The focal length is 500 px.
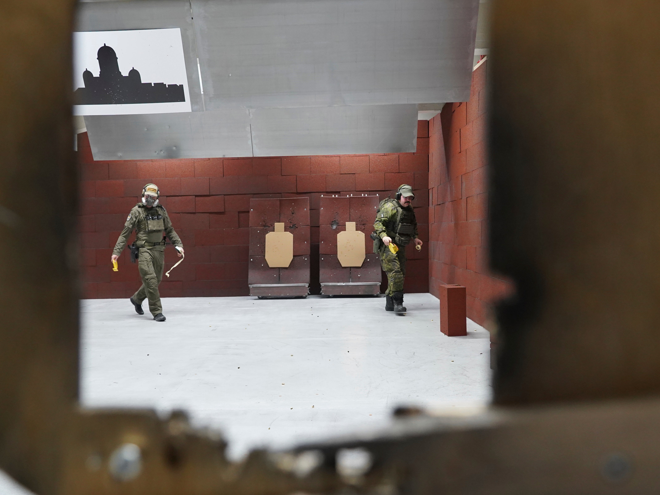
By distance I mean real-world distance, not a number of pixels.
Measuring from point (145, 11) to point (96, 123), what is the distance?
3.13 meters

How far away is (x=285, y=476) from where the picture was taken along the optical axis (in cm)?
57

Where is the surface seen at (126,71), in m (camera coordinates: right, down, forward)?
(-2.31, -2.00, 5.51)

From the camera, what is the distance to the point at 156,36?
4.96m

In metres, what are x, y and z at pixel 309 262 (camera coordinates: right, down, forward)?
(-0.34, 0.24, 8.22)

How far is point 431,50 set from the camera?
4.58m

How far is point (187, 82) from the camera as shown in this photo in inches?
209

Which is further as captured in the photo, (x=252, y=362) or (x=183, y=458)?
(x=252, y=362)

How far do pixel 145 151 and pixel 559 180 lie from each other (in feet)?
24.8

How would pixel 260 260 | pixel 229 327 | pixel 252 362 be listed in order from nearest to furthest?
pixel 252 362 < pixel 229 327 < pixel 260 260

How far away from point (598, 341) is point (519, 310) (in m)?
0.09

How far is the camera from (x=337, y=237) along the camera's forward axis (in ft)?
26.5

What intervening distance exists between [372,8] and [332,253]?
14.7 ft

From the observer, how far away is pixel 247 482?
1.87 feet

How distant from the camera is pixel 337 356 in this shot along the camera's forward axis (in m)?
4.12

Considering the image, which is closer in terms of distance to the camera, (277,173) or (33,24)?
(33,24)

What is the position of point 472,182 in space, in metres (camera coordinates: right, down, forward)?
(1.53, -0.70, 5.41)

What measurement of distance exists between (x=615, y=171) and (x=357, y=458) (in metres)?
1.13

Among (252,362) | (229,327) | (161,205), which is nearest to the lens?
(252,362)

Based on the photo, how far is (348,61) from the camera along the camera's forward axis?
448cm

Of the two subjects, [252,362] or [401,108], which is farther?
[401,108]

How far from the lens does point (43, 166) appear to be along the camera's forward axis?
1.94 feet

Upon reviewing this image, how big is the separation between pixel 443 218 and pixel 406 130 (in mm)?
1465
